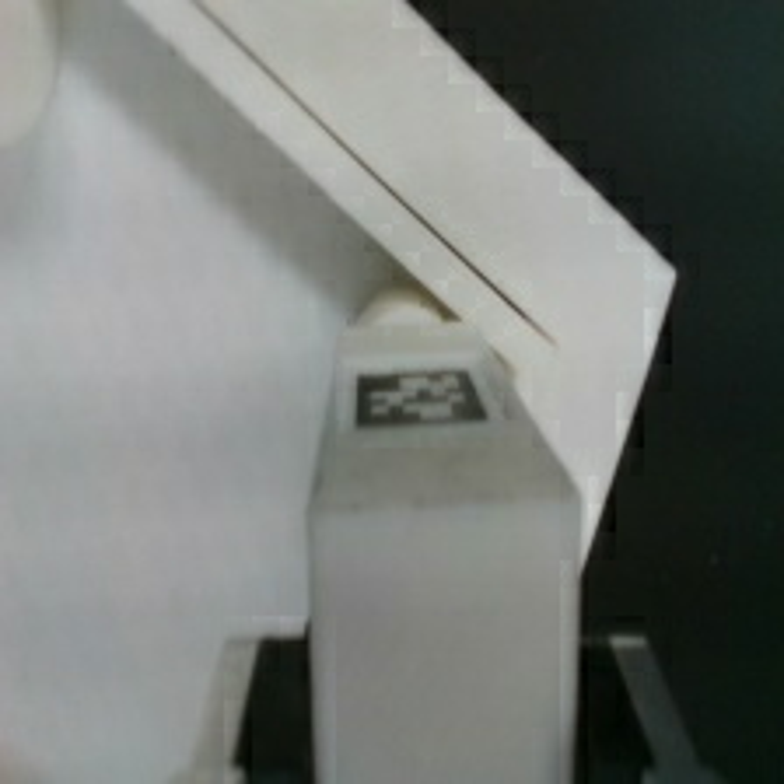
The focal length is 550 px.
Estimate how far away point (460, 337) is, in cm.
12.1
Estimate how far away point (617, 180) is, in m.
0.149
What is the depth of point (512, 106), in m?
0.146
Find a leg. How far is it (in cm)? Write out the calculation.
Location: (439, 526)
Edges: (313, 539), (579, 539)
Apparent size = 579 − 313 = 266 px
True size ≈ 3.1 cm
Depth = focal length × true size ÷ apparent size = 550 × 3.1 ÷ 266 = 6.4 cm
